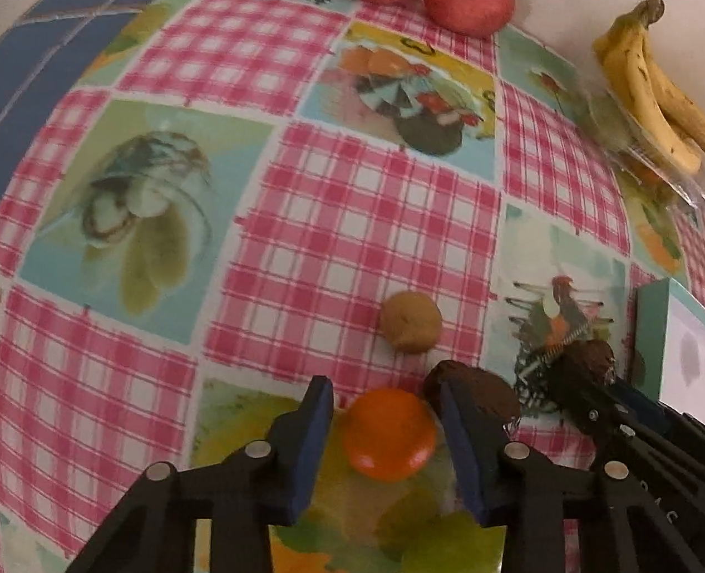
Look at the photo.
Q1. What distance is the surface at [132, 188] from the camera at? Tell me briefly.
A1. Maybe 13.8 cm.

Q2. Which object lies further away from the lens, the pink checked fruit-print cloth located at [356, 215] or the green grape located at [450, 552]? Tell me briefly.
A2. the pink checked fruit-print cloth

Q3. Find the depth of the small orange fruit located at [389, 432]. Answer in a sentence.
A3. It's about 10.9 cm away.

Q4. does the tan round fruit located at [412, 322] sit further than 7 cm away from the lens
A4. yes

